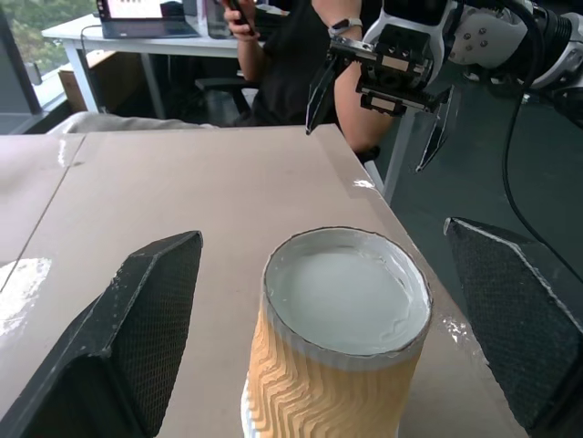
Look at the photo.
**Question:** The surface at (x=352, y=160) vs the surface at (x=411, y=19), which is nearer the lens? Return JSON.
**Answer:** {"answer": "surface at (x=411, y=19)"}

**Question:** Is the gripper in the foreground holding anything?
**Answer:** No, its two dark fingers are open on either side of a paper cup and don't appear to be gripping it.

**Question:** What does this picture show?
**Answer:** A robot gripper's open fingers are on either side of an orange-brown, ripple-textured cup on a table, with another robot arm and a seated person holding a phone in the background.

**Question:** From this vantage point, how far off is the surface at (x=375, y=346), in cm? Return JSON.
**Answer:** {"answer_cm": 10.7}

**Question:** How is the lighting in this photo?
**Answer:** Daylight comes in from the window at the upper left, leaving shiny reflections on the tabletop.

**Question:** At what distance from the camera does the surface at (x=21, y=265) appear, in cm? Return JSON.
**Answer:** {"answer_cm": 33.4}

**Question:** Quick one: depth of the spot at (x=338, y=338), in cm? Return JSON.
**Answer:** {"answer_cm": 10.7}

